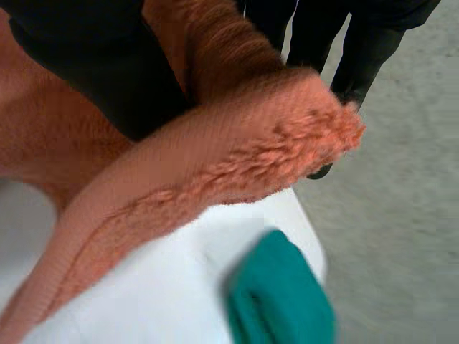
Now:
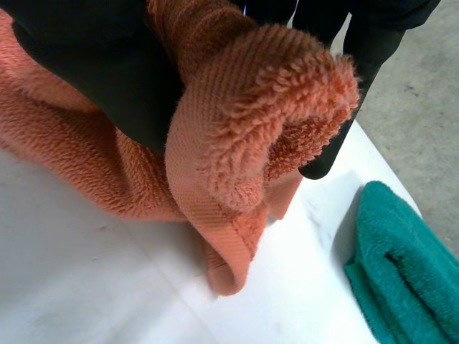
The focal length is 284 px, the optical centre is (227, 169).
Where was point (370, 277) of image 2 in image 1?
[236, 309]
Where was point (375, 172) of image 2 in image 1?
[287, 218]
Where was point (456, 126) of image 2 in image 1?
[357, 189]
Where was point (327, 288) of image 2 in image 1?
[201, 314]
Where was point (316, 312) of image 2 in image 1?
[185, 332]
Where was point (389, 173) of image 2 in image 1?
[303, 219]
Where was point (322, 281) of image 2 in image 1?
[198, 308]
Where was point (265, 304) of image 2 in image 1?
[137, 321]
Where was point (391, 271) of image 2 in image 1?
[251, 306]
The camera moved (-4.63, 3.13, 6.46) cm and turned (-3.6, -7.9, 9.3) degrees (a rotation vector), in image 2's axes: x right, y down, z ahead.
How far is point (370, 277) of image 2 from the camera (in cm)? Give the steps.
Same point in image 1: (236, 309)
Lens distortion: small
Corrected for the turn = (236, 309) rotated by (3.6, 7.9, -9.3) degrees = (296, 284)
Parallax in x = 296 − 370 = -74 px
Pixels from centre = 296 − 227 = 69 px
Depth = (focal length × move right − pixels from centre × move ahead) / parallax = (284 × (-4.63) − 69 × 6.46) / (-74) = (-1314.92 − 445.74) / (-74) = -1760.66 / (-74) = 23.8 cm
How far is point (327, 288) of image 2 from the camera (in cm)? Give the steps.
Same point in image 1: (201, 314)
Lens distortion: small
Corrected for the turn = (201, 314) rotated by (3.6, 7.9, -9.3) degrees = (262, 292)
Parallax in x = 262 − 327 = -65 px
Pixels from centre = 262 − 227 = 35 px
Depth = (focal length × move right − pixels from centre × move ahead) / parallax = (284 × (-4.63) − 35 × 6.46) / (-65) = (-1314.92 − 226.1) / (-65) = -1541.02 / (-65) = 23.7 cm
